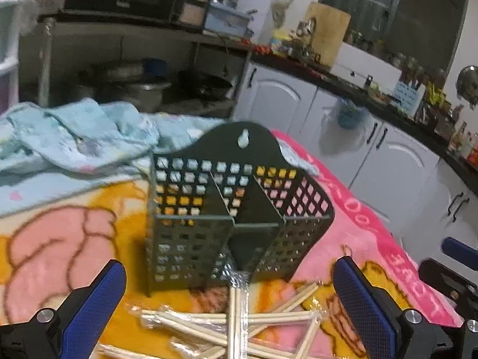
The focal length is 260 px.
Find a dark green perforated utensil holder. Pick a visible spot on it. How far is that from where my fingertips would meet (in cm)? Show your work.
Where the fingertips would meet: at (225, 260), depth ~ 13.1 cm
Dark green perforated utensil holder: at (197, 224), depth ~ 19.3 cm
Ahead = object depth - fingertip depth = 19.3 - 13.1 = 6.2 cm
Right of the fingertips ~ -2.1 cm
Down from the fingertips ~ -1.2 cm
Straight-line distance = sqrt(ahead**2 + right**2 + down**2) = sqrt(6.2**2 + (-2.1)**2 + (-1.2)**2) = 6.7 cm
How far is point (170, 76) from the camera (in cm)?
135.2
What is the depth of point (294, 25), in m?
1.572
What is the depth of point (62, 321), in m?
0.061
